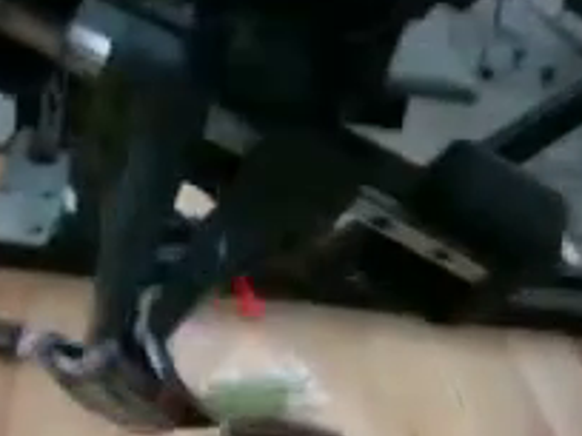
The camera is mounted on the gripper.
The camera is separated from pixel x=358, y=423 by 49.1 cm.
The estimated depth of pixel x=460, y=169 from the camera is 25.9 cm.
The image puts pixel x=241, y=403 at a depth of 47.7 cm.
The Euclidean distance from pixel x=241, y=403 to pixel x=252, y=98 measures 26.0 cm.
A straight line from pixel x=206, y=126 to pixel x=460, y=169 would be 6.9 cm long.
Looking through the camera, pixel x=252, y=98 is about 25.2 cm away.
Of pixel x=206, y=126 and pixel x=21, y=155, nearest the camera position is pixel x=206, y=126.
